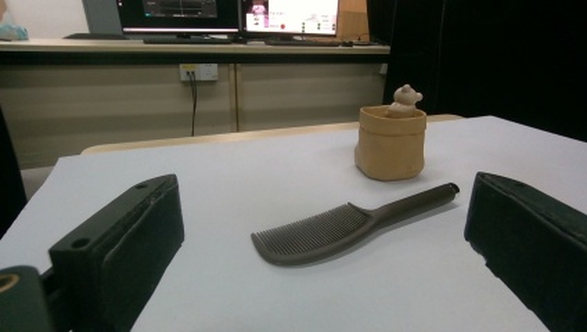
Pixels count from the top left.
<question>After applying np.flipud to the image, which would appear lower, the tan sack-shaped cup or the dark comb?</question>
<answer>the tan sack-shaped cup</answer>
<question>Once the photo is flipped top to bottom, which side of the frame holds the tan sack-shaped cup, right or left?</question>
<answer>right</answer>
